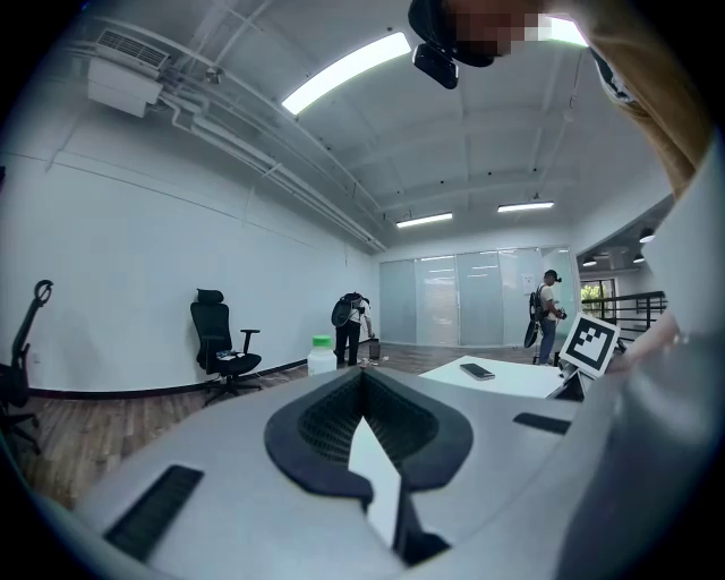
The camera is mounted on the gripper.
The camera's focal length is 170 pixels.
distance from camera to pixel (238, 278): 1.91 m
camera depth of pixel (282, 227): 2.53 m
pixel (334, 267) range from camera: 3.67 m
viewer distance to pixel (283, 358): 2.44 m
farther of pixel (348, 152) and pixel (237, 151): pixel (348, 152)
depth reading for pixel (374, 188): 3.65 m
